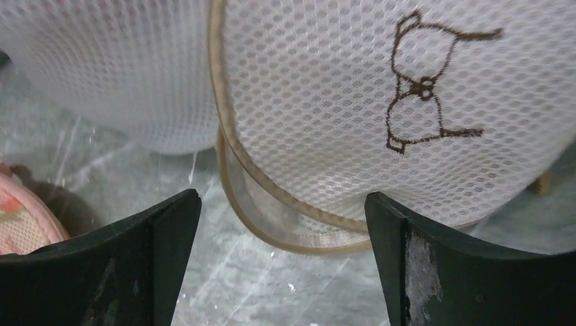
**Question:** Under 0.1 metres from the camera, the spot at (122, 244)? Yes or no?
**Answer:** yes

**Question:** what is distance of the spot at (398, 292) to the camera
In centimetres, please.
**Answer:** 10.3 centimetres

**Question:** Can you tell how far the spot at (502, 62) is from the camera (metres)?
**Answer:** 0.114 metres

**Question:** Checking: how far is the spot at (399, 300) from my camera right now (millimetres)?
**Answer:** 103 millimetres

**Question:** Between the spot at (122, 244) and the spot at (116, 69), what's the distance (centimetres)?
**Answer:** 7.4 centimetres

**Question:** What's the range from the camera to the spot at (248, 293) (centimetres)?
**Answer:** 20.6 centimetres

